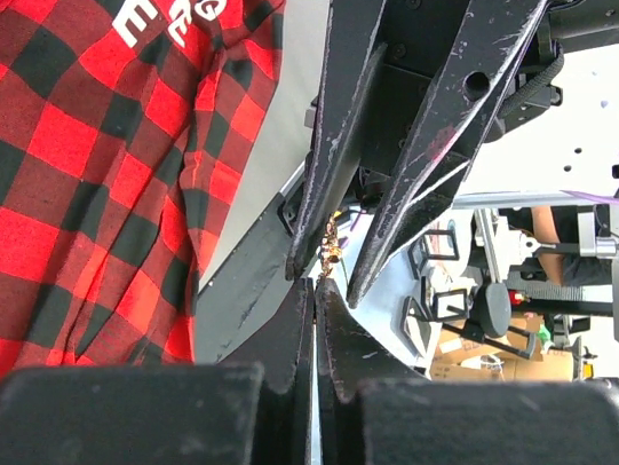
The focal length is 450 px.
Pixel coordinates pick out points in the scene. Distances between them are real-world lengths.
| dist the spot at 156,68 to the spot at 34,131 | 11.7 cm |
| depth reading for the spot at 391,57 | 16.6 cm |
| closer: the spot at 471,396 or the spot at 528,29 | The spot at 471,396 |
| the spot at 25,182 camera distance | 29.7 cm |
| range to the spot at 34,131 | 30.2 cm |
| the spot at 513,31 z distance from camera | 13.4 cm |
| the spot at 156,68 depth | 37.7 cm |
